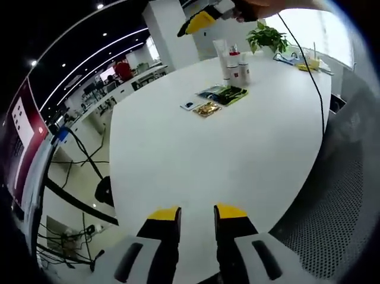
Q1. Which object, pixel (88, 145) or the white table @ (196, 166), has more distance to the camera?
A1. pixel (88, 145)

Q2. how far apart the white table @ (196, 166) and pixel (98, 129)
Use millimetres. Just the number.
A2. 3149

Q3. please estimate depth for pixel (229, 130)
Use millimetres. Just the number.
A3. 259

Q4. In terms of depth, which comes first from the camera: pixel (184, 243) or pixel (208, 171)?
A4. pixel (184, 243)

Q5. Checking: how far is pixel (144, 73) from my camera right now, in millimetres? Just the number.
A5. 2254

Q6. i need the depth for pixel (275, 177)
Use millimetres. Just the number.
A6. 162

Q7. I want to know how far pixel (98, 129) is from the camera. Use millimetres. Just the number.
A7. 2297

